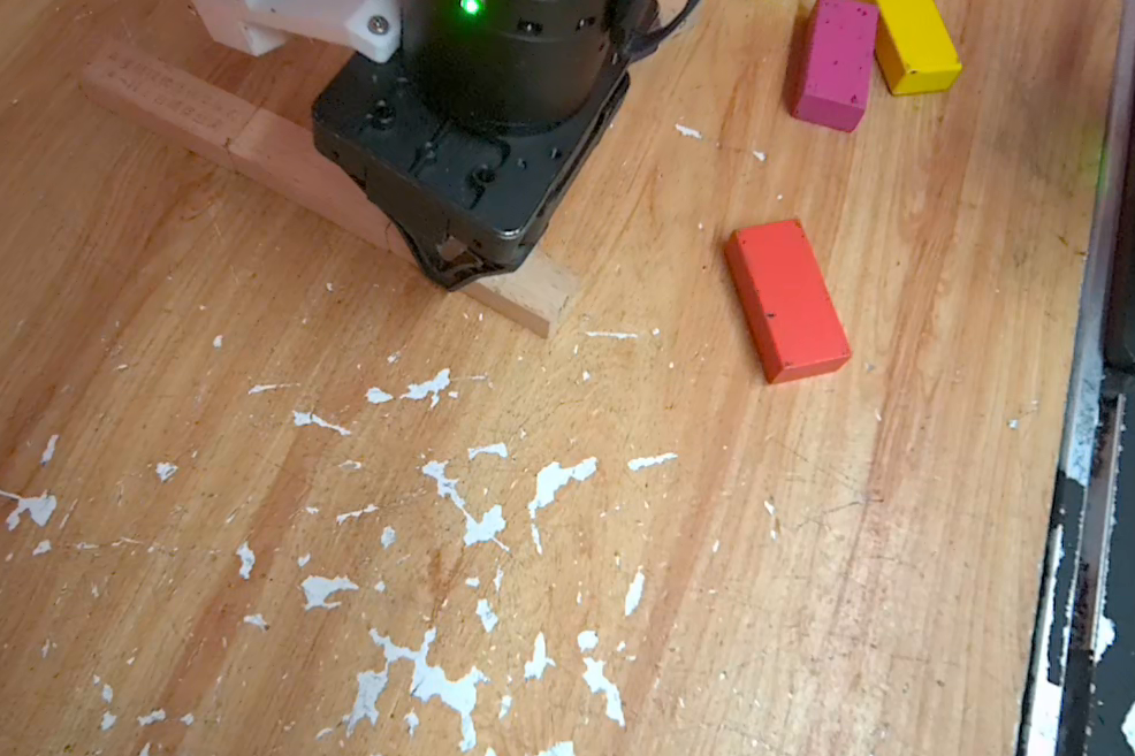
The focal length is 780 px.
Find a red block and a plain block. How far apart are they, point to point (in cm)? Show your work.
Red block: pixel (786, 303), depth ≈ 30.9 cm
Plain block: pixel (832, 63), depth ≈ 35.4 cm
Offset in the image plane ≈ 11.3 cm
Depth offset = 35.4 − 30.9 = 4.5 cm
Distance = √(offset in the image plane² + depth offset²) = √(11.3² + 4.5²) = 12.2 cm
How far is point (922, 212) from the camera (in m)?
0.346
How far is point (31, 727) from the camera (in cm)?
25.1
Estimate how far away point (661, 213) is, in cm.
33.7
